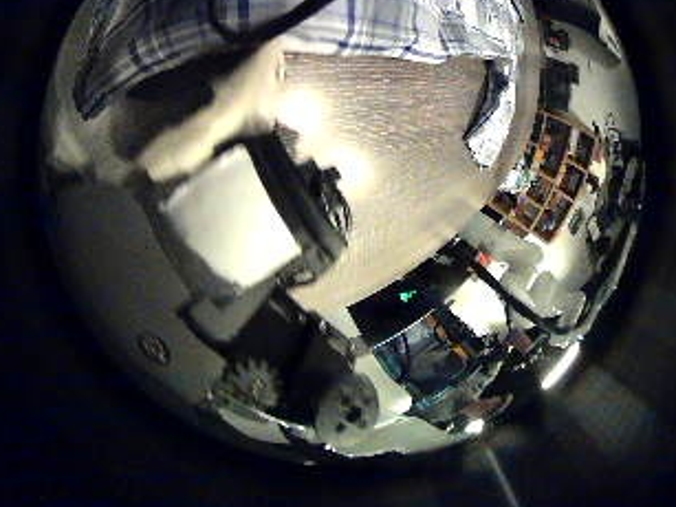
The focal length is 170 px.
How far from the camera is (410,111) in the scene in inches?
2.62

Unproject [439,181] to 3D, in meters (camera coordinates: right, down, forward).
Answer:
(0.098, -0.058, 0.134)

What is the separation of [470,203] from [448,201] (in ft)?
0.34

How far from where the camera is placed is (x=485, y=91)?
0.237 feet

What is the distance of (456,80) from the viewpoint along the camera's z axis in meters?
0.06

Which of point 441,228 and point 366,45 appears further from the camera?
point 441,228

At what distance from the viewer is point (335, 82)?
0.143 feet

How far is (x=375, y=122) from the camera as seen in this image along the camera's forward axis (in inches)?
2.58

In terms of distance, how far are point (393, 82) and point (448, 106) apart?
6.1 cm

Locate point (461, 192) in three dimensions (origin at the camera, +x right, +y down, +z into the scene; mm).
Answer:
(162, -60, 179)

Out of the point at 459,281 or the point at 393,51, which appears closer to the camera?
the point at 393,51

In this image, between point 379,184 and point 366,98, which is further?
point 379,184

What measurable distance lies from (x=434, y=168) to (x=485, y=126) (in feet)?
0.23

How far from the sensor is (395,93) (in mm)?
55

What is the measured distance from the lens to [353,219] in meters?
0.12

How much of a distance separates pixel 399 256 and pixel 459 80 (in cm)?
19.5

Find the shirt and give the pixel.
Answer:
(362, 16)

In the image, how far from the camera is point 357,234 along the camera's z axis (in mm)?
134
